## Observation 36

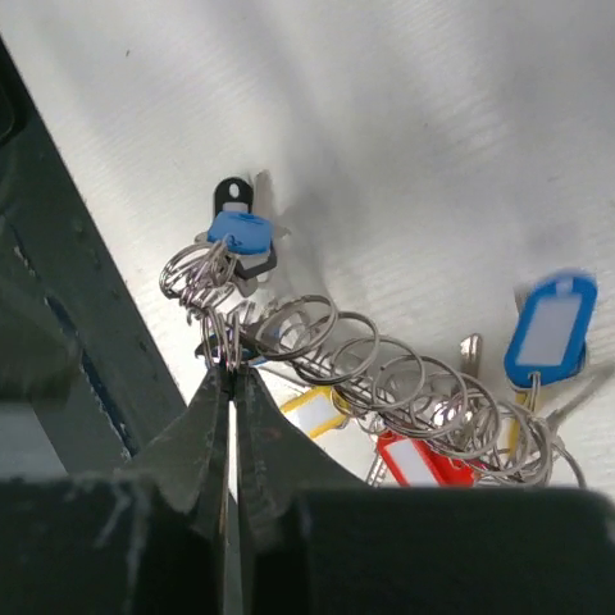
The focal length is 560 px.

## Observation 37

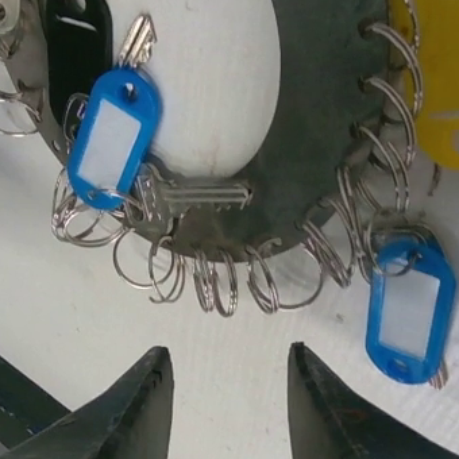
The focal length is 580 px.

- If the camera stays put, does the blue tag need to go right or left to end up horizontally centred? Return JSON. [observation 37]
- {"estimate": "right"}
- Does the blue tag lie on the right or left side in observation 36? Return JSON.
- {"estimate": "right"}
